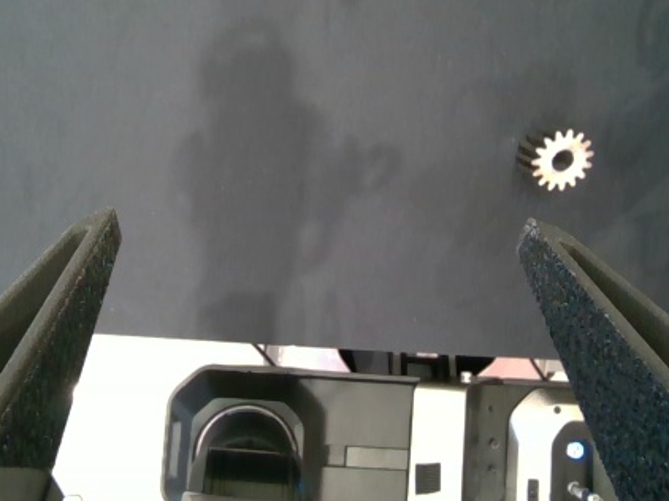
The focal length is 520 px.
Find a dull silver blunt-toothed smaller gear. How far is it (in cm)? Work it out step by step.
Pixel: (554, 157)
Opposite edges: (553, 137), (559, 189)
Size in pixels = sqrt((559 - 553)**2 + (189 - 137)**2) = 52 px
Physical size ~ 3.7 cm
Distance = focal length * physical size / size in pixels = 520 * 3.7 / 52 = 37.0 cm
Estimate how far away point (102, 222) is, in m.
0.117
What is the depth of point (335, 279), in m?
0.407
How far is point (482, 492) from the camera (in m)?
0.516
